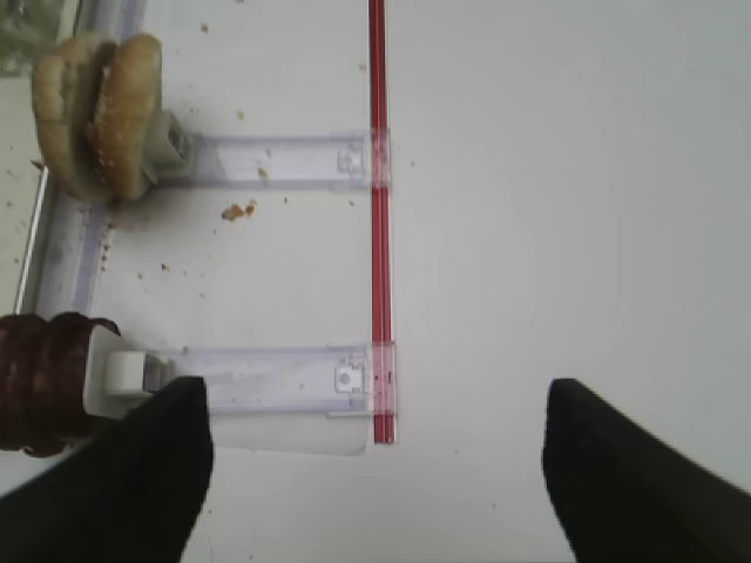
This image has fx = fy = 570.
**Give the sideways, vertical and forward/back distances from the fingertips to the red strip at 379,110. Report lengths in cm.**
0.2 cm right, then 3.1 cm up, then 26.9 cm forward

